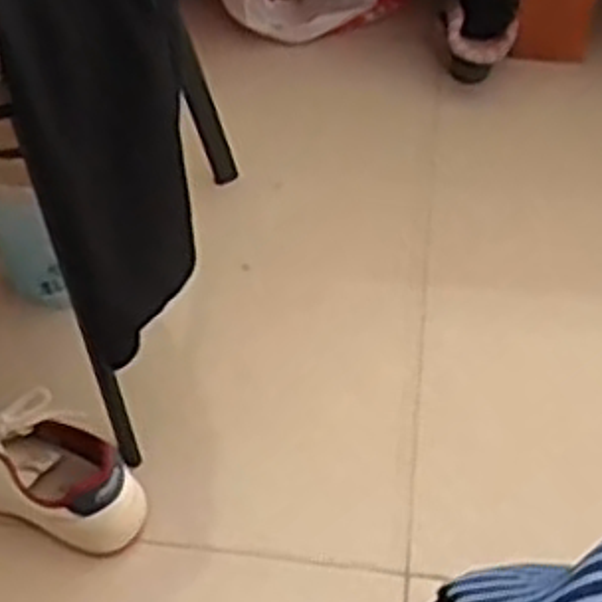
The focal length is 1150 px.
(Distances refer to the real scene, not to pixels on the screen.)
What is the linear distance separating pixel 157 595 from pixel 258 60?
0.72 meters

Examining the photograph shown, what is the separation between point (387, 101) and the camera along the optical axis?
1.40 m

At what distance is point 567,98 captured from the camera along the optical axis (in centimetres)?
142.0

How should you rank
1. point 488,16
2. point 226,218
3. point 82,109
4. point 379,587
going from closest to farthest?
point 82,109
point 379,587
point 226,218
point 488,16

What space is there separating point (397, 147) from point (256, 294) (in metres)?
0.26

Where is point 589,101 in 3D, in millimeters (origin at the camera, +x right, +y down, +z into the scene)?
(352, -244, 1414)

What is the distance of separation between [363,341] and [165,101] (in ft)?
1.41

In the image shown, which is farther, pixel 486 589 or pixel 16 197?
pixel 16 197

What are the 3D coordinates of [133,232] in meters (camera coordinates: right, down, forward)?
(-0.133, -0.054, 0.903)

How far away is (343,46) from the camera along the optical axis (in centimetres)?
154.1

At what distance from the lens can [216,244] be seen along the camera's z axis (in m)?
1.35

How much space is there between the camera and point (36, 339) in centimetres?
129.1

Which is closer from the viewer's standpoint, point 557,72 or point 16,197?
point 16,197

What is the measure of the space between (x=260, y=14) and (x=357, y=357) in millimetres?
523

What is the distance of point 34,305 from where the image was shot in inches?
50.19

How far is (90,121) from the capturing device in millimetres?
844

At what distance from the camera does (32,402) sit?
1002 mm

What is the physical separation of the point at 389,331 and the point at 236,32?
1.670 feet

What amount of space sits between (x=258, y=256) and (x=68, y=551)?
43.1cm

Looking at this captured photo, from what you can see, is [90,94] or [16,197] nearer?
[90,94]

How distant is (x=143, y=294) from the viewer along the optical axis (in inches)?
36.95

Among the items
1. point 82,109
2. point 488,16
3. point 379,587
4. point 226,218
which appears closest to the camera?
point 82,109

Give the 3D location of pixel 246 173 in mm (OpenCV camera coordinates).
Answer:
(-64, -150, 1346)
